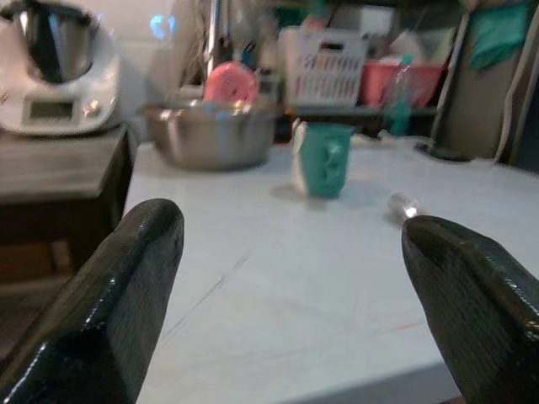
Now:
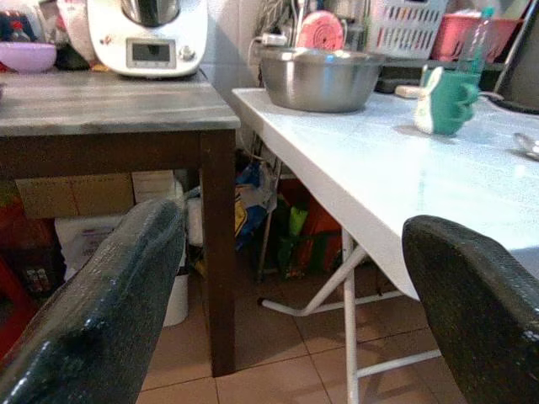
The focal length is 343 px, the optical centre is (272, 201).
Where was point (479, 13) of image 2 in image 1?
[399, 61]
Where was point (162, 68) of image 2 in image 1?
[63, 126]
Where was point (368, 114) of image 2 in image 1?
[264, 169]
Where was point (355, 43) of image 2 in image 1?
[275, 93]
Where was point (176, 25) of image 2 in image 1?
[82, 81]
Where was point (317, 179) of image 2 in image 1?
hidden
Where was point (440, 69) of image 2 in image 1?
[302, 127]
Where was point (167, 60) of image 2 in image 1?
[70, 117]
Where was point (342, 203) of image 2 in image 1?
hidden
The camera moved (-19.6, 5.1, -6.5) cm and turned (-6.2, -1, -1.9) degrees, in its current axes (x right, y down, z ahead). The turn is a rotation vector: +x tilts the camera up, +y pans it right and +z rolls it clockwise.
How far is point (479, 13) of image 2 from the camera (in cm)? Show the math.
Same point in image 1: (399, 61)
Lens distortion: small
With the camera's turn undone = (399, 61) rotated by (6.2, 1, 1.9) degrees = (418, 19)
Parallax in x = 418 − 479 = -61 px
Pixels from centre = 418 − 272 = 146 px
Depth = (focal length × move right − pixels from centre × move ahead) ÷ parallax = (343 × (-19.6) − 146 × (-6.5)) ÷ (-61) = (-6722.8 − (-949)) ÷ (-61) = -5773.8 ÷ (-61) = 94.7 cm
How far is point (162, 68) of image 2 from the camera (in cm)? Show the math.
Same point in image 1: (63, 126)
Lens distortion: small
With the camera's turn undone = (63, 126) rotated by (6.2, 1, 1.9) degrees = (68, 80)
Parallax in x = 68 − 162 = -94 px
Pixels from centre = 68 − 272 = -204 px
Depth = (focal length × move right − pixels from centre × move ahead) ÷ parallax = (343 × (-19.6) − (-204) × (-6.5)) ÷ (-94) = (-6722.8 − 1326) ÷ (-94) = -8048.8 ÷ (-94) = 85.6 cm
